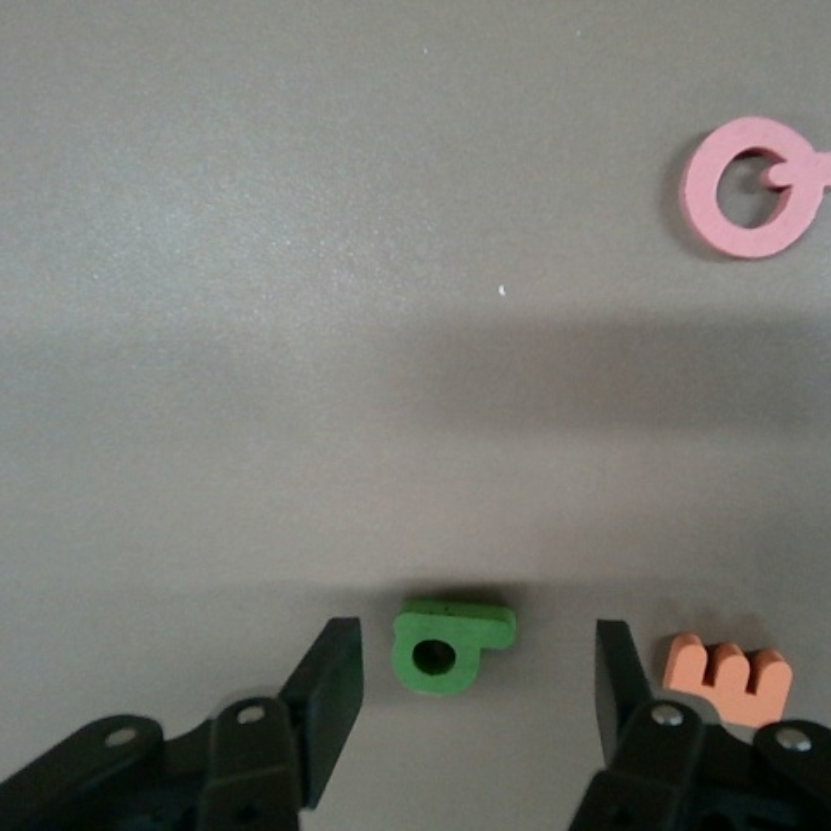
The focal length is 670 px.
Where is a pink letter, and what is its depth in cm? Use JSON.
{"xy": [755, 184], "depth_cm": 16.7}
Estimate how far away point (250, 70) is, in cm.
16.4
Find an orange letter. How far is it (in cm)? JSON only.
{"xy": [724, 672], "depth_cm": 18.1}
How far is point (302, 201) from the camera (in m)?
0.169
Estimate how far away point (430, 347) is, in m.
0.175
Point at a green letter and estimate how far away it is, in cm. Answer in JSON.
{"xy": [447, 643], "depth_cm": 18.7}
